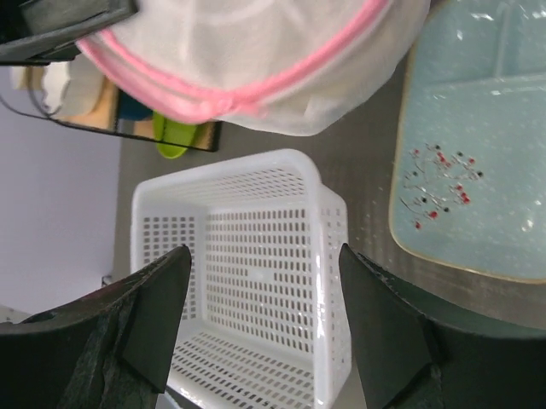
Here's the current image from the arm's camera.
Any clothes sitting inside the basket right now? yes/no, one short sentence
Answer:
No, the visible inside of the basket looks empty.
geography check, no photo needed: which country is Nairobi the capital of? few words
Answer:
Kenya
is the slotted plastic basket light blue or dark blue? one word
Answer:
White
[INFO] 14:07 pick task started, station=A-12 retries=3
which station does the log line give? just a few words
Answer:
A-12
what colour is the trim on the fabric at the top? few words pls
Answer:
Pink
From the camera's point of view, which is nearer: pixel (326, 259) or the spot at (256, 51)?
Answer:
The spot at (256, 51).
